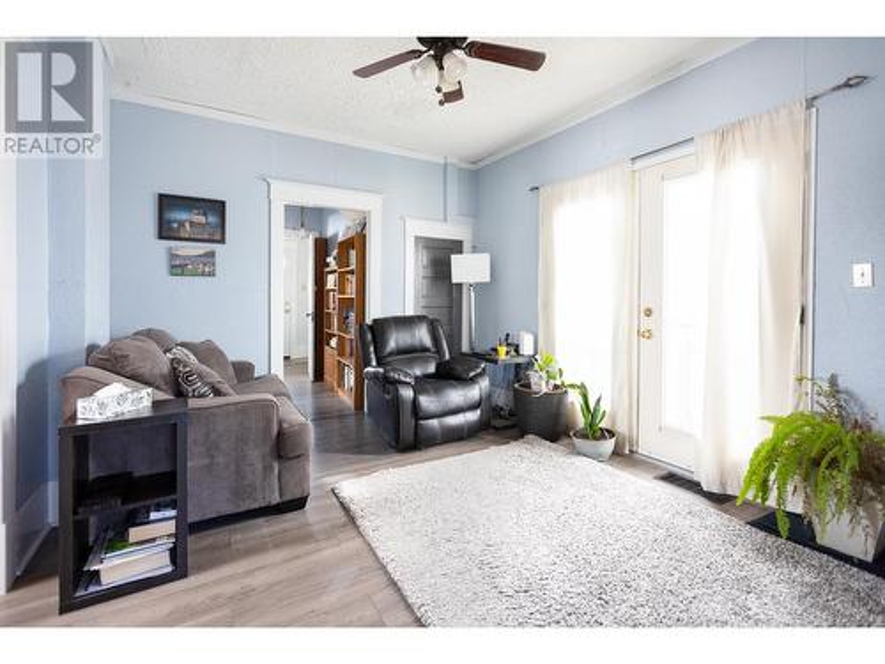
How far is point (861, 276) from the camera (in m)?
1.95
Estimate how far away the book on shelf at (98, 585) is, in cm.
157.1
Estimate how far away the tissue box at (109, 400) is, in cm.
163.9
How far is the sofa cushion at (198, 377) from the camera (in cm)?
214.5
